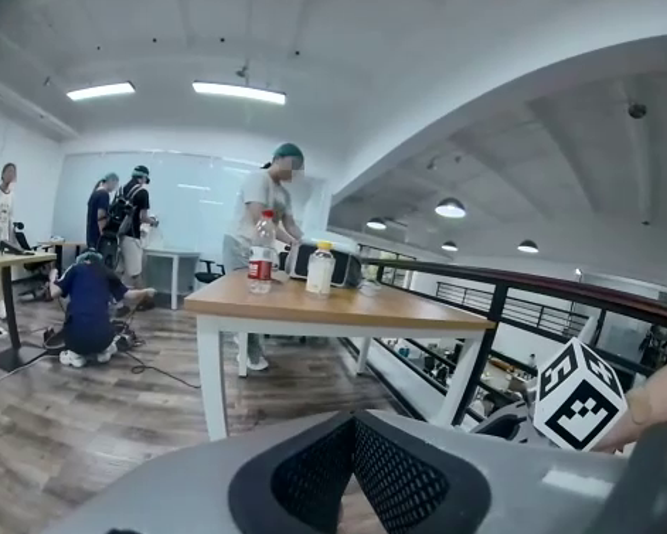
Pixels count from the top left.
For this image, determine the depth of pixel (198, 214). 11.1 feet from the camera.
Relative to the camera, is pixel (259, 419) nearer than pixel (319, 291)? no
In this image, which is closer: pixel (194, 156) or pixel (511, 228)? I'd say pixel (194, 156).
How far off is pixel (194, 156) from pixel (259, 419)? It's about 13.7 feet.
